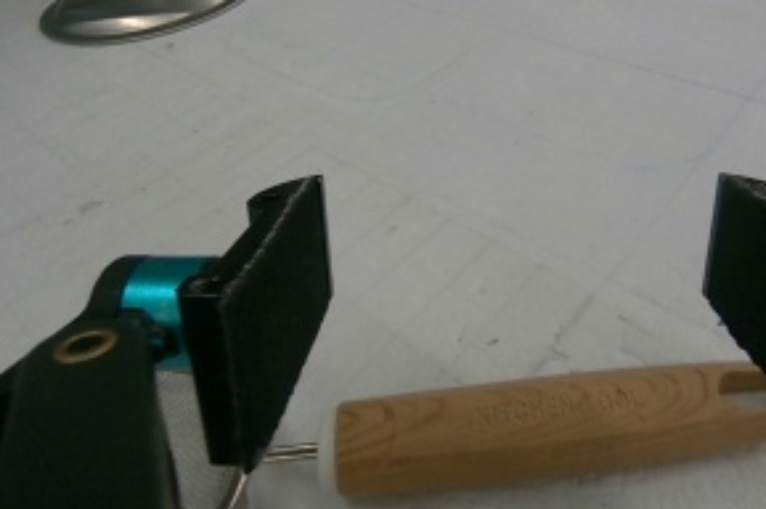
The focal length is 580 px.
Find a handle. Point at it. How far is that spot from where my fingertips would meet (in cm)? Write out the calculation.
Where the fingertips would meet: at (503, 223), depth ≈ 11.2 cm
Handle: at (557, 422), depth ≈ 12.9 cm
Forward = object depth - fingertip depth = 12.9 - 11.2 = 1.7 cm
Right of the fingertips ≈ 1.4 cm
Down from the fingertips ≈ 4.6 cm
Total distance = sqrt(forward^2 + right^2 + down^2) = sqrt(1.7^2 + 1.4^2 + 4.6^2) = 5.1 cm
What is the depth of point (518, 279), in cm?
18.2
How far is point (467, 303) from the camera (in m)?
0.177
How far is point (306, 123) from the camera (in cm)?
26.4
